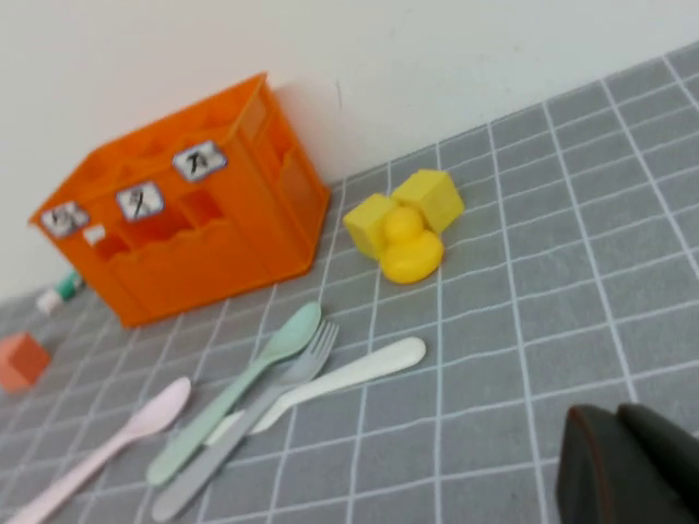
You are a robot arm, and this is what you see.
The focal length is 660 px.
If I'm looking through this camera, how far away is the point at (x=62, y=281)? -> 0.744 m
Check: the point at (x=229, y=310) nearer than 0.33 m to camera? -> no
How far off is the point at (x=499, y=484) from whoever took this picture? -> 0.324 m
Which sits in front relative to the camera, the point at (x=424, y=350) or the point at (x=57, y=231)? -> the point at (x=424, y=350)
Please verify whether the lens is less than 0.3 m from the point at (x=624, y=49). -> no
